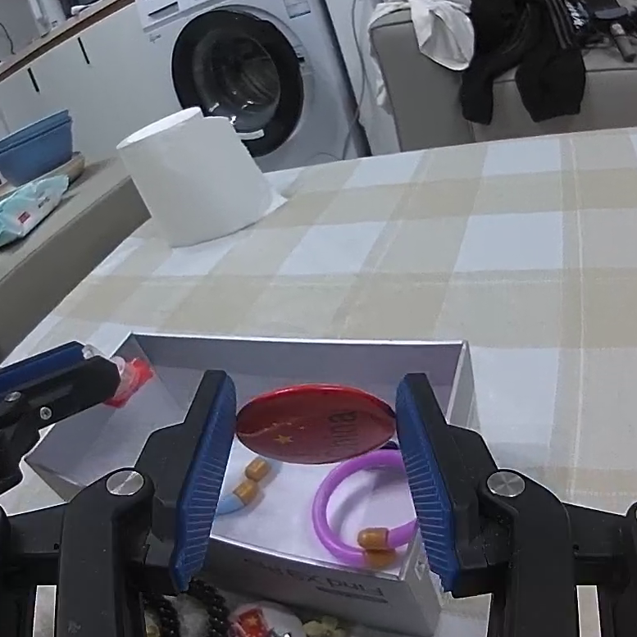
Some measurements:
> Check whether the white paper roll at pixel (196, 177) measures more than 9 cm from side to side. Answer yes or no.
Yes.
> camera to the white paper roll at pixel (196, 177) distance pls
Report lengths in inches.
It's about 18.7 in away.
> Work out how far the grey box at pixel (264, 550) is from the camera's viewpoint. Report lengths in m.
It's roughly 0.130 m from the lens.
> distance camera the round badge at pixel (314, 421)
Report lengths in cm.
Its depth is about 11.9 cm.
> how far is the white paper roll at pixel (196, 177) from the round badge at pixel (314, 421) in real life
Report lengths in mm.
I get 393 mm.
